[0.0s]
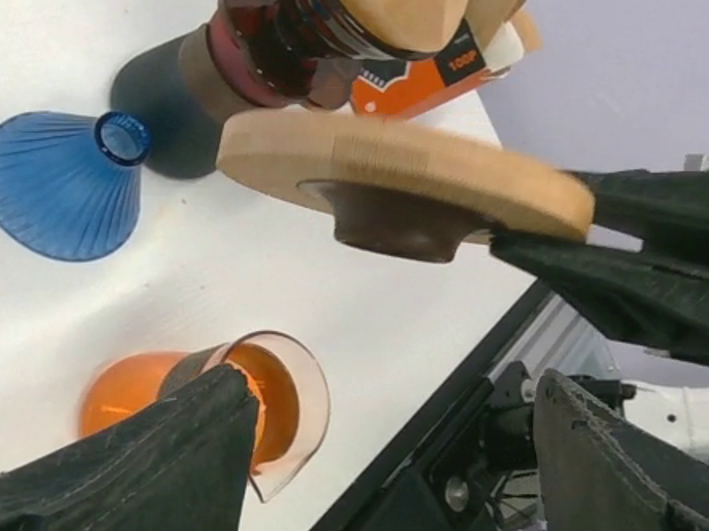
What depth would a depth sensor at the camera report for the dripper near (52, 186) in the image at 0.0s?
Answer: 43.1 cm
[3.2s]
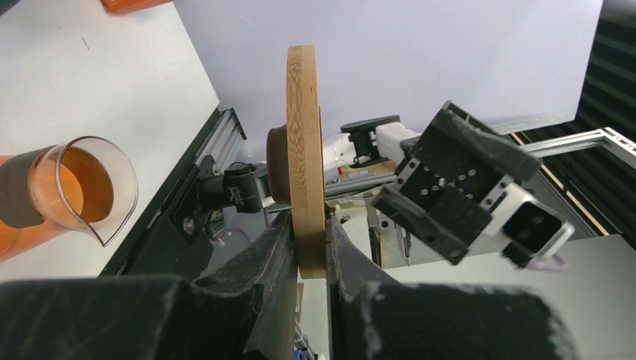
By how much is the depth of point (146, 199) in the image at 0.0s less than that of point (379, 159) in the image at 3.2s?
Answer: 21.0 cm
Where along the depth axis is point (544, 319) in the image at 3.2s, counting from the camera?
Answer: 3.2 cm
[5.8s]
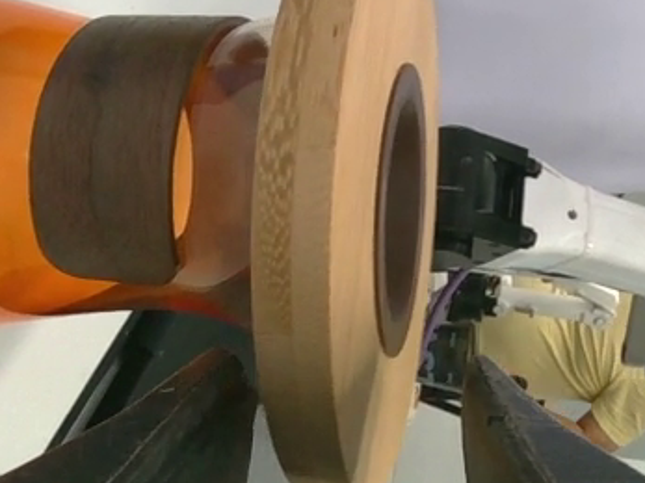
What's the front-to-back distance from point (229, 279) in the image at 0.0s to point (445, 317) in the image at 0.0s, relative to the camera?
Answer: 16.0 cm
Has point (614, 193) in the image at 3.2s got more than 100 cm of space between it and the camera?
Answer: yep
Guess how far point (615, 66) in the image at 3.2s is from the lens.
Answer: 221.9 cm
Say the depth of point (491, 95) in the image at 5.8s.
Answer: 81.4 cm
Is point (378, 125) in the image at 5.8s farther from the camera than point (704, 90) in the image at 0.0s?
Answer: nope
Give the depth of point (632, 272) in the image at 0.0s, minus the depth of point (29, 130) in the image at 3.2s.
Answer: -11.4 cm
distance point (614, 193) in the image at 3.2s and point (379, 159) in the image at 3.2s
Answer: 285.2 cm
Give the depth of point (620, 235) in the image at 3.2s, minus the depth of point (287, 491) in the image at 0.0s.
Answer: 209.2 cm
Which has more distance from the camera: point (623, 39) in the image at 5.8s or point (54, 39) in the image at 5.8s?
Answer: point (623, 39) in the image at 5.8s
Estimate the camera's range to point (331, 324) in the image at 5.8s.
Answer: 11.8 cm
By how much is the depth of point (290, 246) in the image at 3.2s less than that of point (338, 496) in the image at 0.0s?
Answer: 41.5 cm
